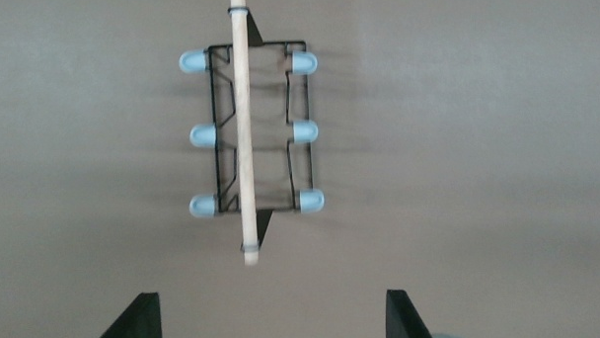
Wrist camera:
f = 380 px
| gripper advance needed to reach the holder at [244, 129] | 19 centimeters |
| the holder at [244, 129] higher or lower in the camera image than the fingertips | Higher |
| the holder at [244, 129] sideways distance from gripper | Left: 4 centimeters |
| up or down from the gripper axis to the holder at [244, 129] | Up |
